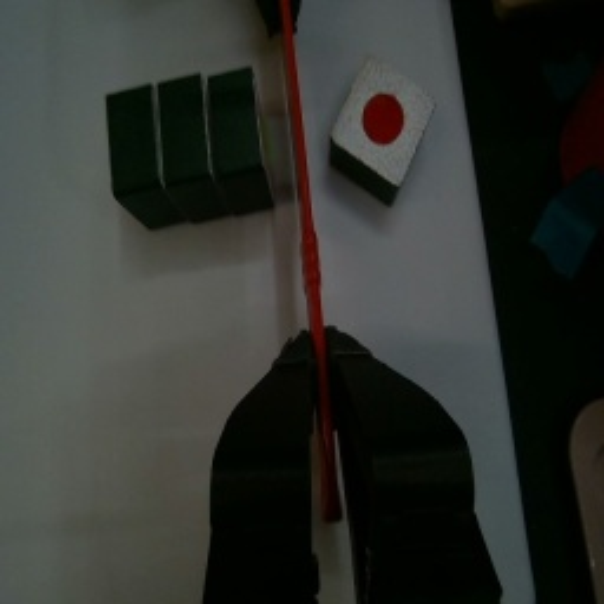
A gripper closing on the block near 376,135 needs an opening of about 3.7 centimeters.
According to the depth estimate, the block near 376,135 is 17.4 centimeters from the camera.
